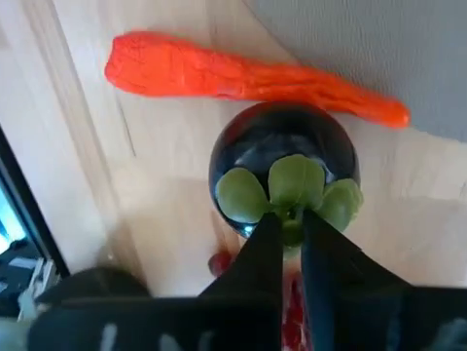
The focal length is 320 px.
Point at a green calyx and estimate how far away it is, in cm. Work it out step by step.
Location: (300, 193)
Opposite edges: (230, 170), (346, 225)
Span in the image = √((346 - 230)² + (225 - 170)²) = 128 px
Physical span ≈ 4.7 cm
Depth = focal length · physical span / span in the image = 320 · 4.7 / 128 = 11.8 cm
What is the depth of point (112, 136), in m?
0.218
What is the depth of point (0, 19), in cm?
20.1
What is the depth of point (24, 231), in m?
0.294
